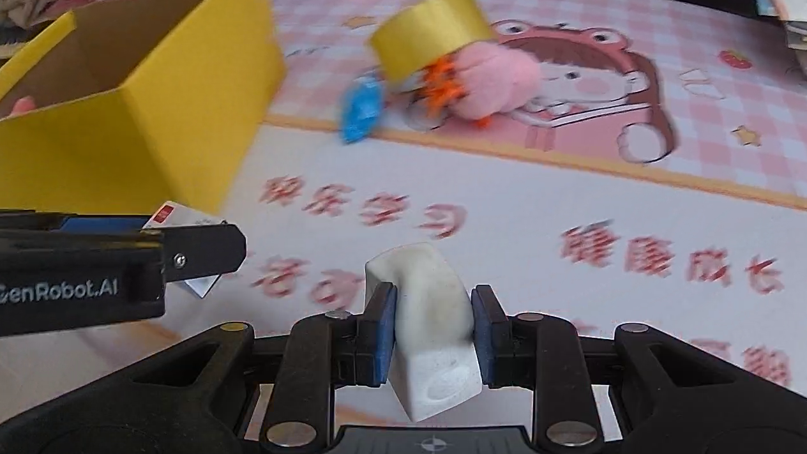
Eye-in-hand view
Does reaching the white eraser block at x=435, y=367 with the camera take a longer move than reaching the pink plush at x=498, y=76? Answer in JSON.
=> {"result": "no"}
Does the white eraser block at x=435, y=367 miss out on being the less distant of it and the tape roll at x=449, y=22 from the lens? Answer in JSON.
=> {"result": "no"}
